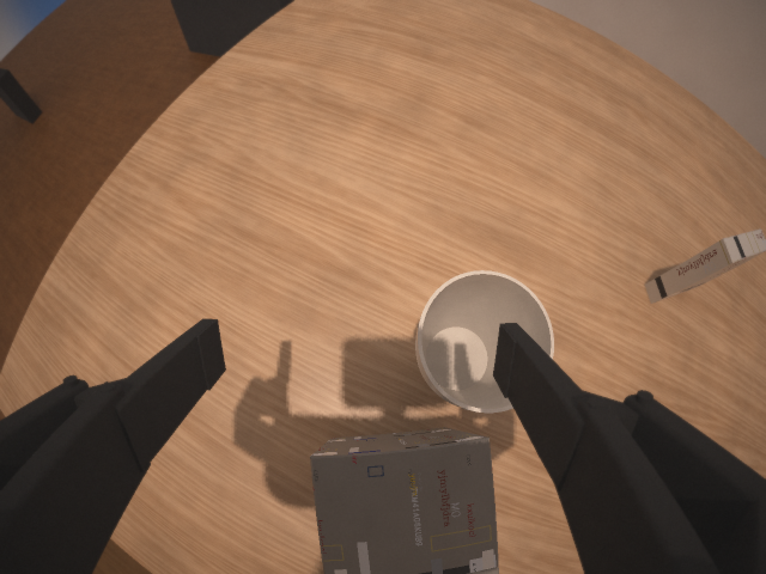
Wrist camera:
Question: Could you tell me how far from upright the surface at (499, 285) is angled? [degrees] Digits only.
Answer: 4

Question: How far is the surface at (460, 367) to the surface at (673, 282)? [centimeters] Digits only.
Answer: 19

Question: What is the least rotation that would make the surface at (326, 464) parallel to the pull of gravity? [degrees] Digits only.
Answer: 89

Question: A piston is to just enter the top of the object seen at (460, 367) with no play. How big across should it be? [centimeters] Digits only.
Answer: 7

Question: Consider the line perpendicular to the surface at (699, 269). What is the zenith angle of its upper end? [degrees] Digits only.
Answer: 90

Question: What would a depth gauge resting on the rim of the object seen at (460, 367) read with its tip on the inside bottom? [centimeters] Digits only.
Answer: 7

